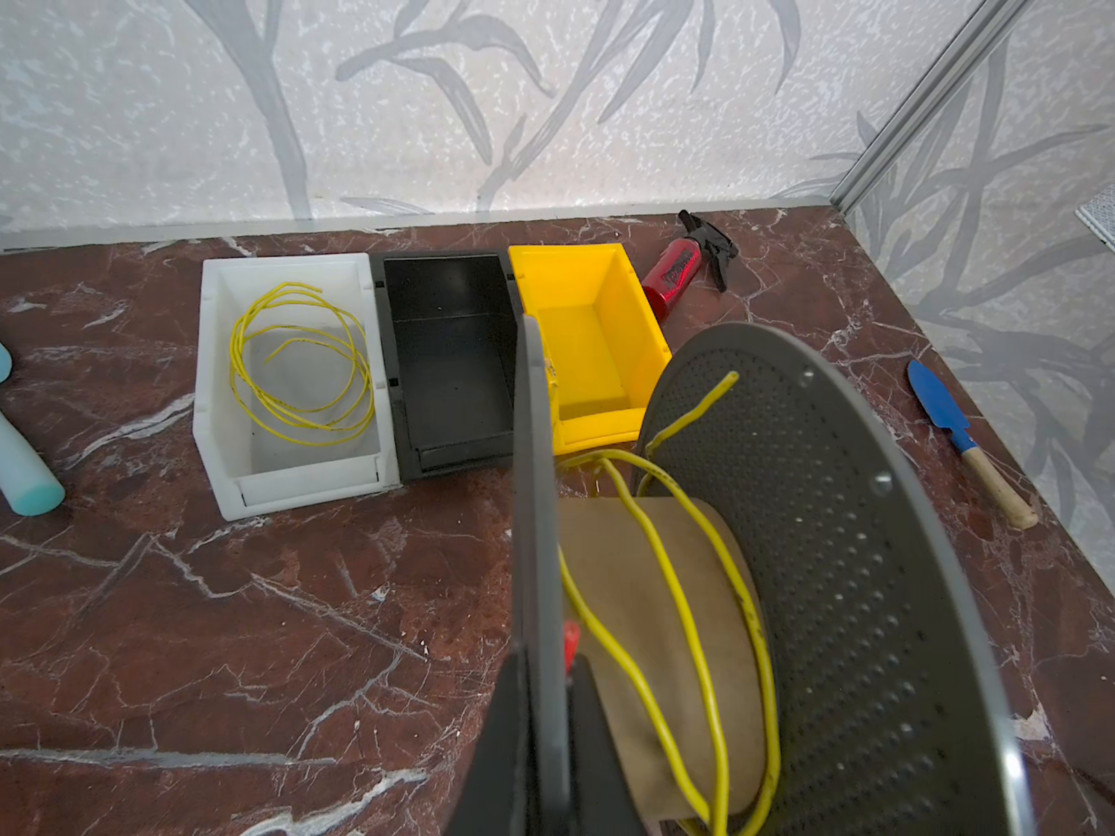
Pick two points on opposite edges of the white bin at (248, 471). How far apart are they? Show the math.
True size ≈ 18.6 cm
Edge pixels: (269, 258), (303, 505)
Size in the image = sqrt((303 - 269)^2 + (505 - 258)^2) = 249 px
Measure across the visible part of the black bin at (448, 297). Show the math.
True size ≈ 18.2 cm
Edge pixels: (441, 253), (471, 467)
Size in the image = sqrt((471 - 441)^2 + (467 - 253)^2) = 216 px
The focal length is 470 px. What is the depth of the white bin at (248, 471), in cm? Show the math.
Depth = focal length * true size / size in the image = 470 * 18.6 / 249 = 35.1 cm
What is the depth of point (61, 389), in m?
0.374
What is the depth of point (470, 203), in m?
0.579
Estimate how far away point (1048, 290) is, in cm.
58.0
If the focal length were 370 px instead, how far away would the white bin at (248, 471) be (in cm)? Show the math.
Depth = focal length * true size / size in the image = 370 * 18.6 / 249 = 27.6 cm
